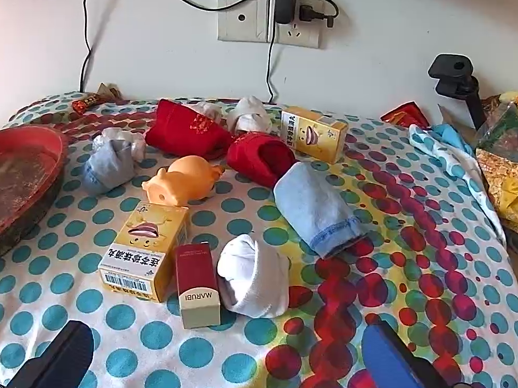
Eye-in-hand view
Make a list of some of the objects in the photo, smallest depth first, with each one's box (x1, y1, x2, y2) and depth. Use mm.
- white sock: [217, 234, 290, 318]; 215 mm
- dark red small box: [175, 243, 221, 329]; 219 mm
- yellow medicine box: [98, 202, 189, 302]; 239 mm
- light blue sock: [274, 161, 366, 258]; 283 mm
- orange toy pig: [143, 155, 224, 207]; 308 mm
- red sock: [227, 132, 297, 189]; 329 mm
- light blue sock: [82, 140, 135, 196]; 334 mm
- white sock: [92, 127, 146, 162]; 378 mm
- red sock: [145, 99, 233, 159]; 380 mm
- yellow medicine box: [280, 107, 348, 163]; 383 mm
- white sock: [227, 96, 272, 134]; 391 mm
- white sock: [183, 102, 223, 124]; 434 mm

